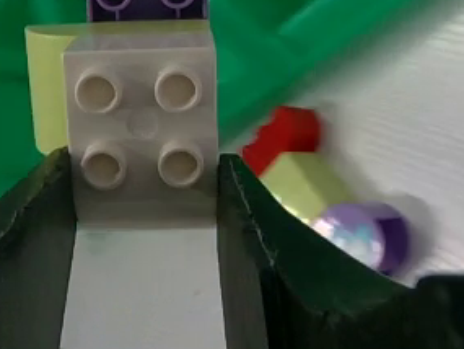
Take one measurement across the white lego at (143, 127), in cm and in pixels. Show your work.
Real size ≈ 3.1 cm
Edges: (68, 130), (217, 126)
Apparent size = sqrt((217 - 68)^2 + (130 - 126)^2) = 149 px
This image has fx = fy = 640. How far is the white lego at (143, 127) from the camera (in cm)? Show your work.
Distance from the camera = focal length * real size / apparent size = 640 * 3.1 / 149 = 13.3 cm
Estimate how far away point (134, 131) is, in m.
0.136
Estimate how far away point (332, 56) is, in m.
0.363
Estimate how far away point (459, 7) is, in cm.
31.6
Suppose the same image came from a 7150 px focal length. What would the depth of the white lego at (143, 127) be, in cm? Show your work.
Distance from the camera = focal length * real size / apparent size = 7150 * 3.1 / 149 = 148.8 cm
